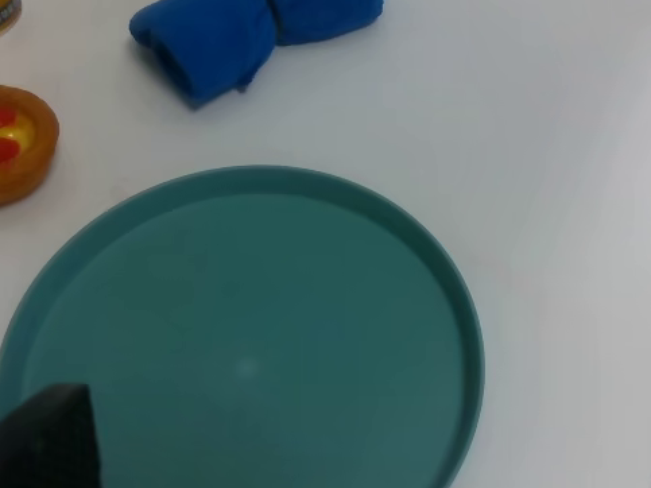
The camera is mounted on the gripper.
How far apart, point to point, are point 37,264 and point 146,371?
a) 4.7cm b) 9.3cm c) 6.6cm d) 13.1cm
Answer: b
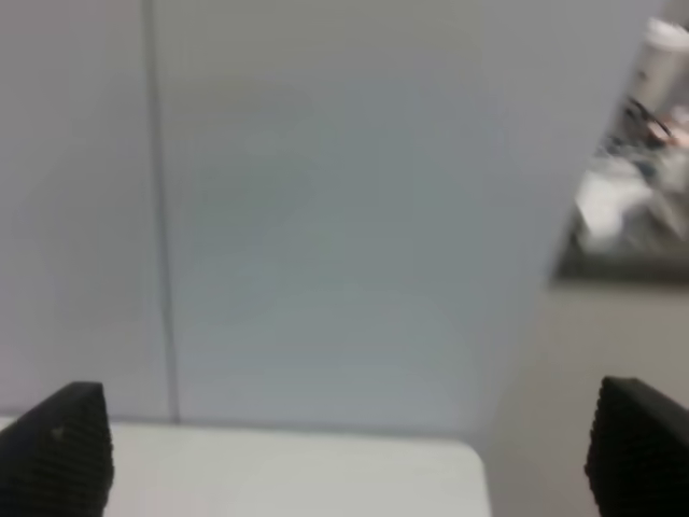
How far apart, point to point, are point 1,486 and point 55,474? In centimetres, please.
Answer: 1.3cm
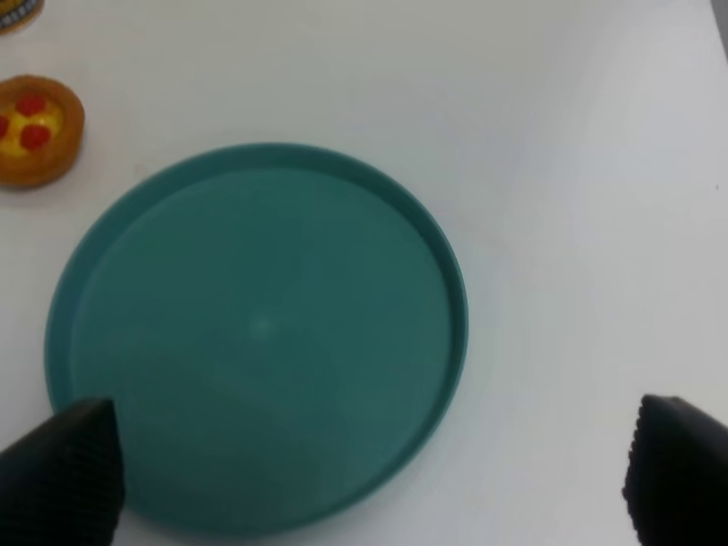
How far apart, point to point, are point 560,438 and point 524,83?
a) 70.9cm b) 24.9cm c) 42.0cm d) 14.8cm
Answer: b
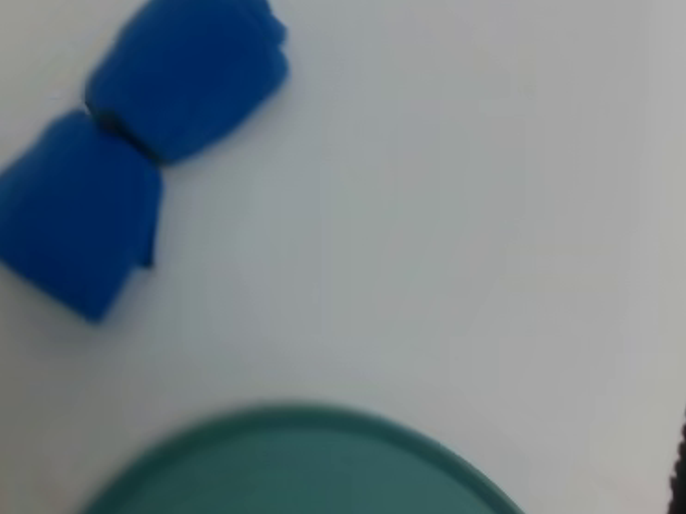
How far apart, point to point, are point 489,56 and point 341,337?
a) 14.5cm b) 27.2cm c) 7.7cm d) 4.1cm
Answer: a
